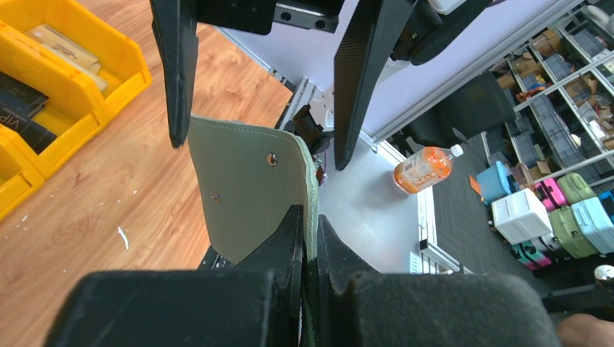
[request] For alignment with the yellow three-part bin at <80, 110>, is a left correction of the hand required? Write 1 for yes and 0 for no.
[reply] 1
